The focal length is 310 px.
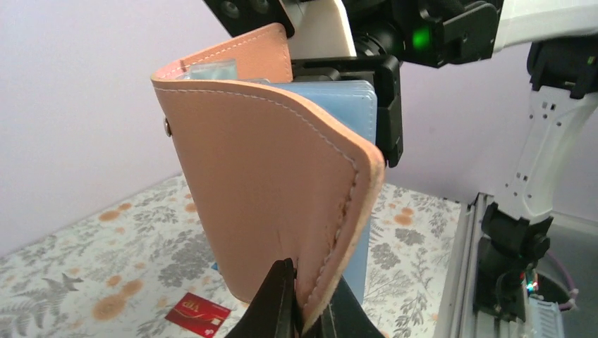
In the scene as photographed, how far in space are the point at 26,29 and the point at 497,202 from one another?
2.684ft

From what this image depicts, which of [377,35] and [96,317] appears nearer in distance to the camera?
[377,35]

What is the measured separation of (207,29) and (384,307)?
779 millimetres

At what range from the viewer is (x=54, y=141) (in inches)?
22.69

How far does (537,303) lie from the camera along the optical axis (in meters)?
0.50

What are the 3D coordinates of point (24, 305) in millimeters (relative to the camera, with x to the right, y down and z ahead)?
(-424, 211, 465)

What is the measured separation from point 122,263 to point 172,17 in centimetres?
55.8

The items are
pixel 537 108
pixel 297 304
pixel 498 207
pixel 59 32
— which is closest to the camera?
pixel 297 304

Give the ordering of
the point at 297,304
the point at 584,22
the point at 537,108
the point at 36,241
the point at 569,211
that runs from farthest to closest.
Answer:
the point at 569,211 → the point at 36,241 → the point at 537,108 → the point at 584,22 → the point at 297,304

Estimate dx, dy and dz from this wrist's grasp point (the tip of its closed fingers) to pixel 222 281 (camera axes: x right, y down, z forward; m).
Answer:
(-0.135, 0.159, 0.425)

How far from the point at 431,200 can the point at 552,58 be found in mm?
464

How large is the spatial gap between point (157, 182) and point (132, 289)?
36.0 cm

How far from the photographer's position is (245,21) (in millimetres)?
156

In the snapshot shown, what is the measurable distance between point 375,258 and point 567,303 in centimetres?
30.6

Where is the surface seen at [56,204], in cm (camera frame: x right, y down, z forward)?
(-49.0, 7.3, 60.5)

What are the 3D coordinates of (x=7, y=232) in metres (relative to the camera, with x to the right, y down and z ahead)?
(-0.532, 0.116, 0.549)

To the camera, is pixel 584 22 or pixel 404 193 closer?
pixel 584 22

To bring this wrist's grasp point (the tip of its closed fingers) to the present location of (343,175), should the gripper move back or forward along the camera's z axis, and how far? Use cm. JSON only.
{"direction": "back", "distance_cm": 2.9}

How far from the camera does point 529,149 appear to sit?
1.369 ft

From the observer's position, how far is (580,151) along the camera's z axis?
66.8 centimetres

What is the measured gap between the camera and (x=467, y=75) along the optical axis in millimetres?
715

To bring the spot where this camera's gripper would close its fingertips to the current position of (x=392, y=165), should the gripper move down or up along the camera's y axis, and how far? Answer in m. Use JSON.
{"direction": "up", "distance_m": 0.036}

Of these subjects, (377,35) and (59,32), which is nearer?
(377,35)

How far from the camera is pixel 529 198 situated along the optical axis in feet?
1.42

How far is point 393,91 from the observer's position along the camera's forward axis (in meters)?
0.15

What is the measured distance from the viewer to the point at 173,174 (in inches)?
33.09

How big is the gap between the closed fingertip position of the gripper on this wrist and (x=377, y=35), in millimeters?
176
